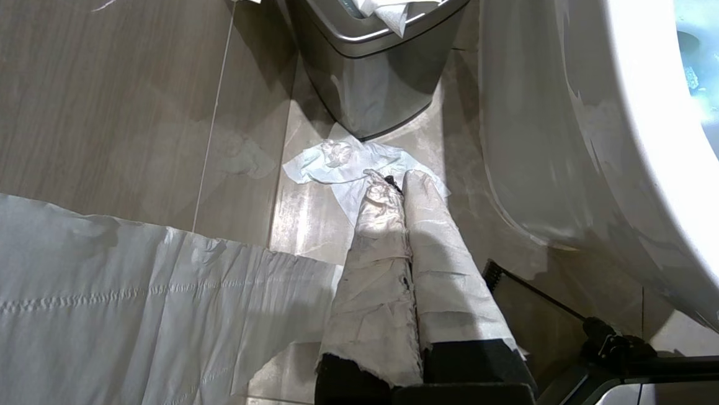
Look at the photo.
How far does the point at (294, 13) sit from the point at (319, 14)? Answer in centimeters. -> 6.0
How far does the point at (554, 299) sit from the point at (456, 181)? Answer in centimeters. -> 25.6
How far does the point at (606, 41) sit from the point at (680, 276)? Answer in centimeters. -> 16.0
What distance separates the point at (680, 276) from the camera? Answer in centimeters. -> 25.6
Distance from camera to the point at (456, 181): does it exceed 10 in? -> Yes.
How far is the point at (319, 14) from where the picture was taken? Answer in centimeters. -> 40.3
